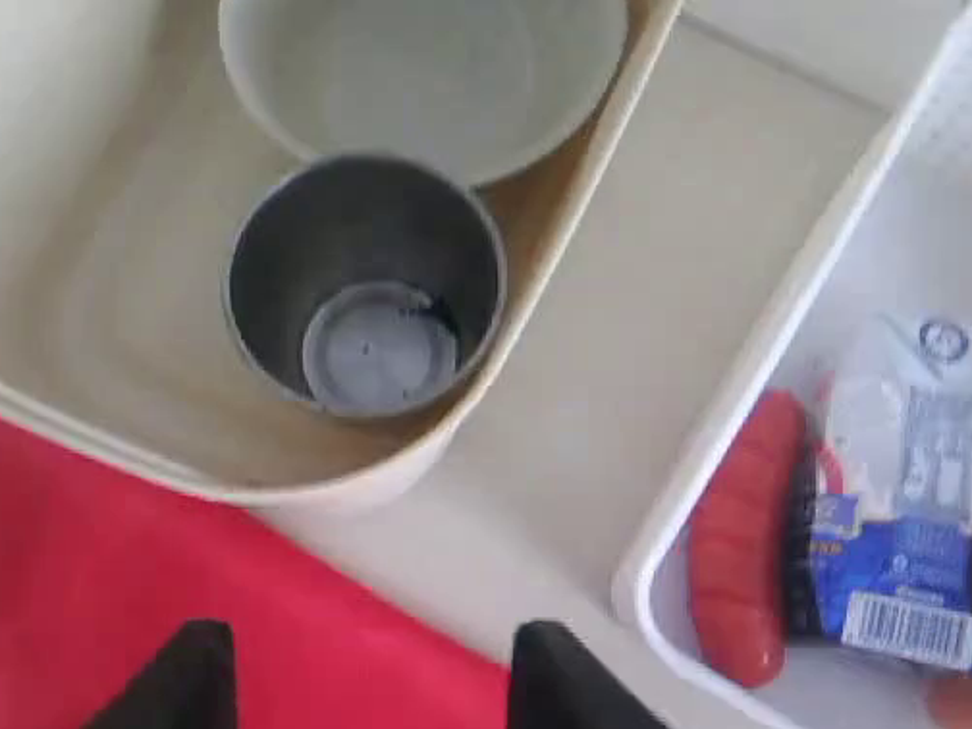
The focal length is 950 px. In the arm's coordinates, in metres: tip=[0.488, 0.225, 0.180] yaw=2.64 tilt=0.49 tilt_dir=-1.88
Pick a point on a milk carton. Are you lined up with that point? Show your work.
Milk carton: pixel (907, 550)
Going straight down, the gripper lands at: (422, 602)
Offset right in the picture ≈ 0.133 m
Offset up in the picture ≈ 0.019 m
Picture right, in the arm's axes = (cos(yaw), sin(yaw)) = (cos(2.64), sin(2.64)) = (-0.877, 0.481)
Picture up, in the arm's axes = (-sin(yaw), cos(yaw)) = (-0.481, -0.877)
Move = offset right × picture right + offset up × picture up = 0.133 × (-0.877, 0.481) + 0.019 × (-0.481, -0.877) = (-0.126, 0.047) m
Target = tip + move = (0.488, 0.225) + (-0.126, 0.047) = (0.362, 0.272) m
Length of the move = √((-0.126)² + 0.047²) = 0.134 m
Lined up (within 0.02 m)? 0.134 ≥ 0.02, so no
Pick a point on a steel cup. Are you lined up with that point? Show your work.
Steel cup: pixel (367, 288)
Going straight down, the gripper lands at: (422, 602)
Offset right in the picture ≈ -0.020 m
Offset up in the picture ≈ 0.108 m
Picture right, in the arm's axes = (cos(yaw), sin(yaw)) = (cos(2.64), sin(2.64)) = (-0.877, 0.481)
Picture up, in the arm's axes = (-sin(yaw), cos(yaw)) = (-0.481, -0.877)
Move = offset right × picture right + offset up × picture up = -0.020 × (-0.877, 0.481) + 0.108 × (-0.481, -0.877) = (-0.034, -0.104) m
Target = tip + move = (0.488, 0.225) + (-0.034, -0.104) = (0.454, 0.121) m
Length of the move = √((-0.034)² + (-0.104)²) = 0.109 m
Lined up (within 0.02 m)? 0.109 ≥ 0.02, so no
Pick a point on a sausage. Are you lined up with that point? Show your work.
Sausage: pixel (745, 546)
Going straight down, the gripper lands at: (422, 602)
Offset right in the picture ≈ 0.096 m
Offset up in the picture ≈ 0.020 m
Picture right, in the arm's axes = (cos(yaw), sin(yaw)) = (cos(2.64), sin(2.64)) = (-0.877, 0.481)
Picture up, in the arm's axes = (-sin(yaw), cos(yaw)) = (-0.481, -0.877)
Move = offset right × picture right + offset up × picture up = 0.096 × (-0.877, 0.481) + 0.020 × (-0.481, -0.877) = (-0.094, 0.029) m
Target = tip + move = (0.488, 0.225) + (-0.094, 0.029) = (0.394, 0.254) m
Length of the move = √((-0.094)² + 0.029²) = 0.098 m
Lined up (within 0.02 m)? 0.098 ≥ 0.02, so no
